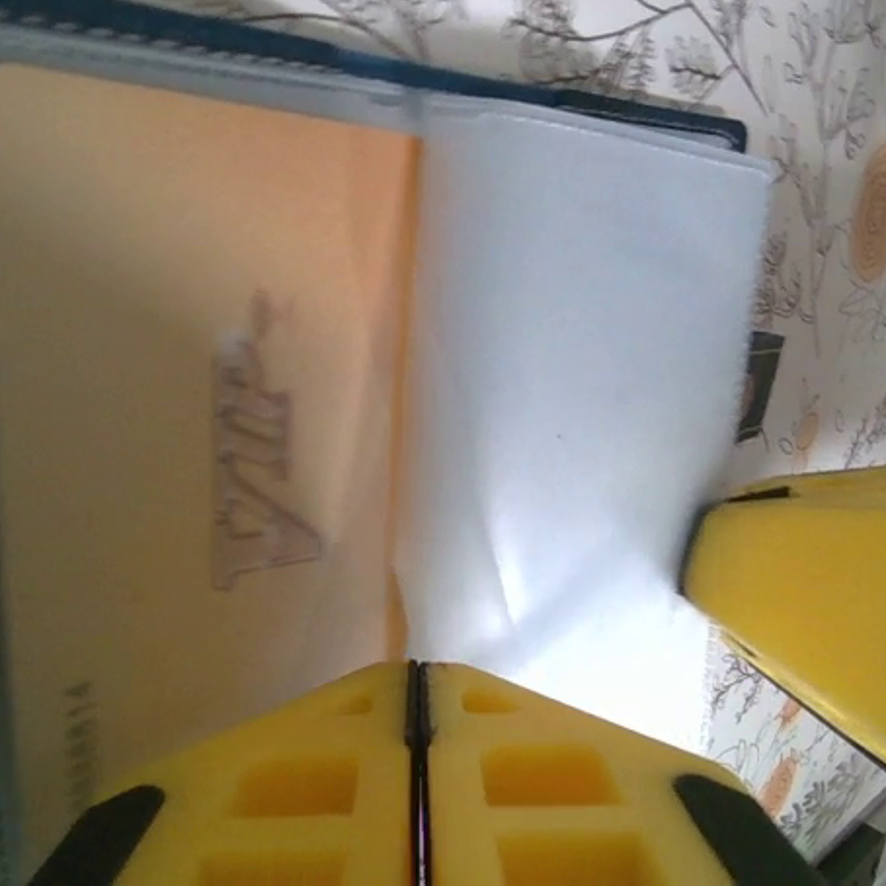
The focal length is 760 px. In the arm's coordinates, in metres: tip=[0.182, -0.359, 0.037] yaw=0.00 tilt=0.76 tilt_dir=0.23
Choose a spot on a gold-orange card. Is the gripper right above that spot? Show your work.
Gold-orange card: at (162, 438)
Going straight down, the gripper lands at: (340, 645)
Error right in the picture ≈ -0.022 m
Error up in the picture ≈ 0.035 m
Picture right, in the arm's axes = (cos(yaw), sin(yaw)) = (cos(0.00), sin(0.00)) = (1.000, 0.000)
Picture up, in the arm's axes = (-sin(yaw), cos(yaw)) = (0.000, 1.000)
Move = error right × picture right + error up × picture up = -0.022 × (1.000, 0.000) + 0.035 × (0.000, 1.000) = (-0.022, 0.035) m
Goal = tip + move = (0.182, -0.359) + (-0.022, 0.035) = (0.160, -0.324) m
Length of the move = √((-0.022)² + 0.035²) = 0.041 m
Lined up (within 0.02 m)? 0.041 ≥ 0.02, so no
